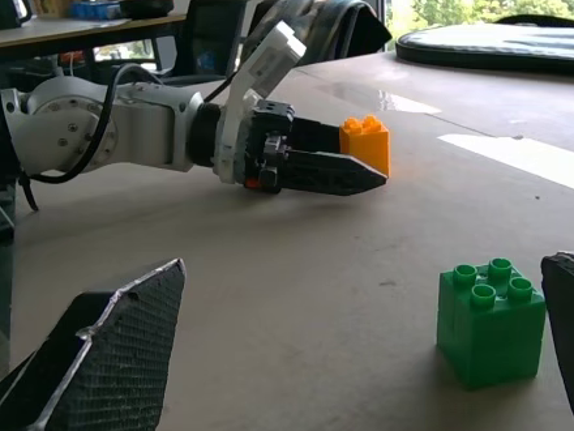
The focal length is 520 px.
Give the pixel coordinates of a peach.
I don't see a peach.
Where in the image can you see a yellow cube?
365,145
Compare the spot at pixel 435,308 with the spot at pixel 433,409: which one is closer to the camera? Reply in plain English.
The closer one is the spot at pixel 433,409.
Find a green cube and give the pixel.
492,324
